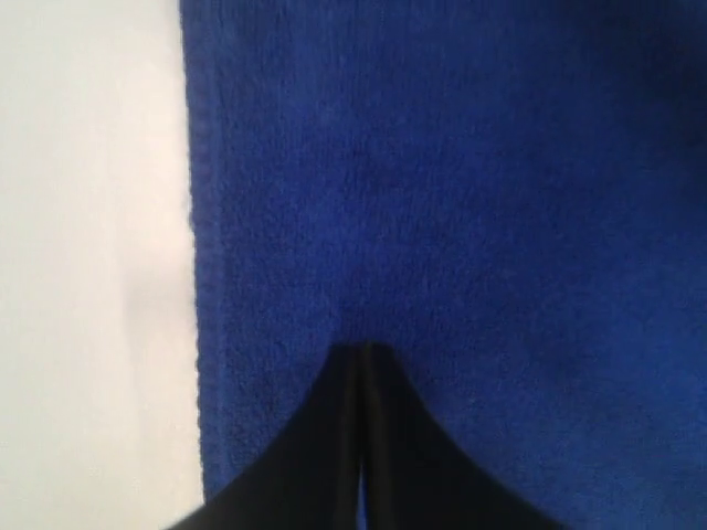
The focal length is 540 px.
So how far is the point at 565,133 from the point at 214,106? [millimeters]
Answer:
73 mm.
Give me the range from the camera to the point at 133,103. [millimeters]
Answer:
124 mm.
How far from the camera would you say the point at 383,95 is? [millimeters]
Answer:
113 mm.
